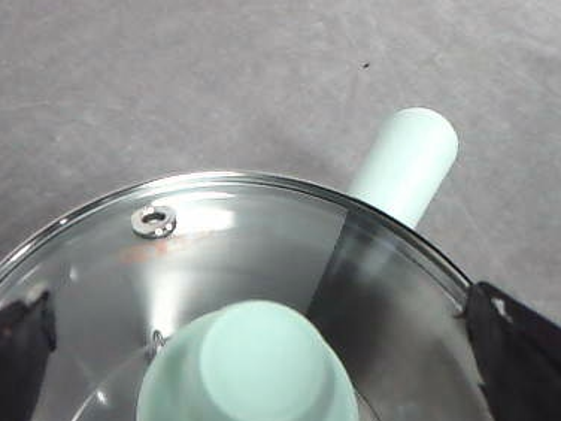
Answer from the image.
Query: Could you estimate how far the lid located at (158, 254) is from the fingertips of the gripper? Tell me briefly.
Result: I'd put it at 8 cm.
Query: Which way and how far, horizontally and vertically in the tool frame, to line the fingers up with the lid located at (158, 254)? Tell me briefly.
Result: The gripper should go 3 cm left and 3 cm down.
